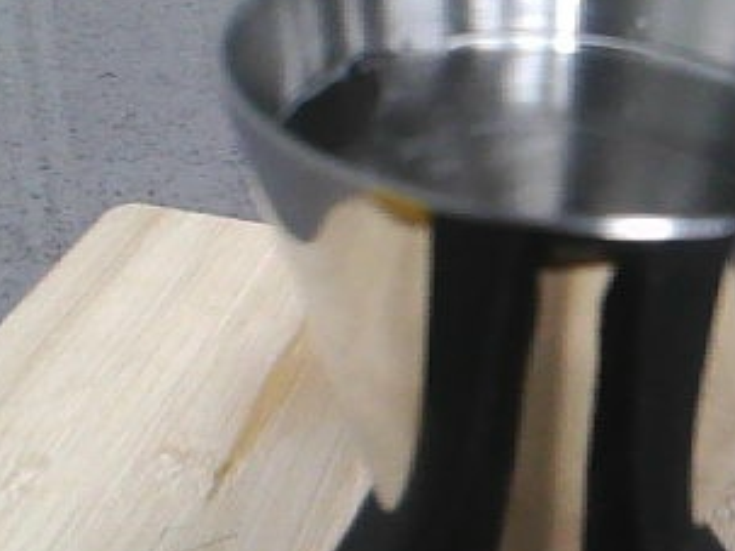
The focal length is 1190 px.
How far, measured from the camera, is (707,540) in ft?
0.320

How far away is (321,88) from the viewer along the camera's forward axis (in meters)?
0.097

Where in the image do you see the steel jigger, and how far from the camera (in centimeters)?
[578,231], 6.2 centimeters

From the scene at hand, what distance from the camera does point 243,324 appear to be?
1.056 feet

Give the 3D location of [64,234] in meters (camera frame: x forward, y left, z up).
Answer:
(0.392, 0.093, 0.013)

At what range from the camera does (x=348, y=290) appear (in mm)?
73

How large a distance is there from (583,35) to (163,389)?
211 mm

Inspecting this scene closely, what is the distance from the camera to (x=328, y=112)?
0.097m

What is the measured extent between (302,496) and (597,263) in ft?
0.704

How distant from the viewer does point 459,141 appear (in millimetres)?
103

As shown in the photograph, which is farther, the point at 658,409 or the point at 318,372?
the point at 318,372

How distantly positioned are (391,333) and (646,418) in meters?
0.016

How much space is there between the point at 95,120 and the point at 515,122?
371 mm

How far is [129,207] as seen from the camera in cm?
37.0

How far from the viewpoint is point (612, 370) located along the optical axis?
6.9 centimetres

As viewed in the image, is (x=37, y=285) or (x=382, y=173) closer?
(x=382, y=173)

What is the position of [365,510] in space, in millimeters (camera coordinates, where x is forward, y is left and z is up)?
(107, 0, -21)

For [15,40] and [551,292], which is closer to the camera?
[551,292]
